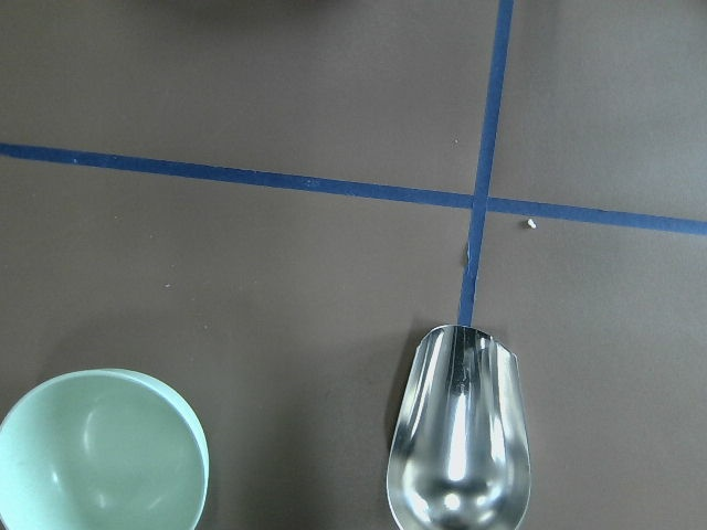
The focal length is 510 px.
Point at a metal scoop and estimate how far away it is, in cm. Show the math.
Pixel: (458, 443)
Edge pixels: (396, 427), (525, 427)
Apparent span = 525 - 396 = 129 px
Actual span ≈ 9.1 cm
Depth = focal length · actual span / apparent span = 510 · 9.1 / 129 = 36.0 cm
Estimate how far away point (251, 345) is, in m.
0.370
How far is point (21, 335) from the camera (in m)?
0.367
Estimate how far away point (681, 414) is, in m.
0.376
